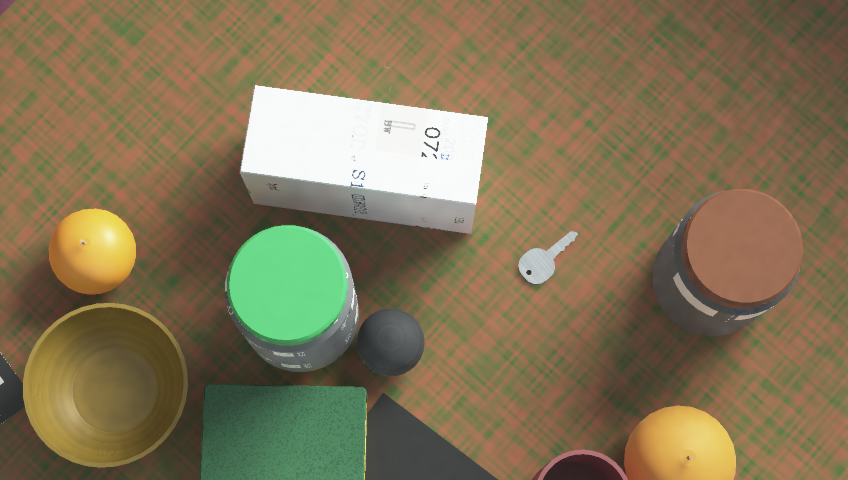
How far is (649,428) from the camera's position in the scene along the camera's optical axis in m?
1.098

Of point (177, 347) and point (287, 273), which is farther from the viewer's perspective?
point (177, 347)

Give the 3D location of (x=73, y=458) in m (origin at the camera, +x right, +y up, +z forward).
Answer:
(-0.242, -0.151, 1.107)

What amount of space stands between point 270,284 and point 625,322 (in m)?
0.282

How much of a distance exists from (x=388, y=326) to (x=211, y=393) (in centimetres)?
13.4

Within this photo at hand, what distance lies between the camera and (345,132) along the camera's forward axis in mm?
1095

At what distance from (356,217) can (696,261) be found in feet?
0.869

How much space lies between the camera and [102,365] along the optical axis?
45.58 inches

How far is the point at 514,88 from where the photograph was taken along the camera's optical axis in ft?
3.952

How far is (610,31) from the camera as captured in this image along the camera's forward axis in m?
1.214

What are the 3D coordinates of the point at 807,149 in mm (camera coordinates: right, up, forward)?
(286, 68, 1196)

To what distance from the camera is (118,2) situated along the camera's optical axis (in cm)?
121.7

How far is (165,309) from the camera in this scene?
117.0 cm

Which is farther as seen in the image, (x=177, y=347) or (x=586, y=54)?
(x=586, y=54)

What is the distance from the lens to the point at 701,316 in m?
1.101

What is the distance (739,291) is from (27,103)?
54.3 cm
